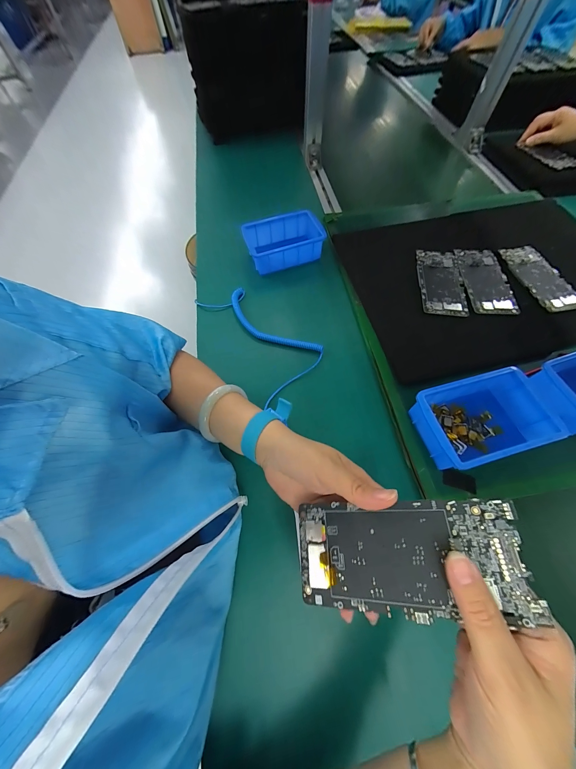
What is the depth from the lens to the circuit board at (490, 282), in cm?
45.6
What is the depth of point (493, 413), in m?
0.309
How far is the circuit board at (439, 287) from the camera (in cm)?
45.9
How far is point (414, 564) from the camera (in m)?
0.190
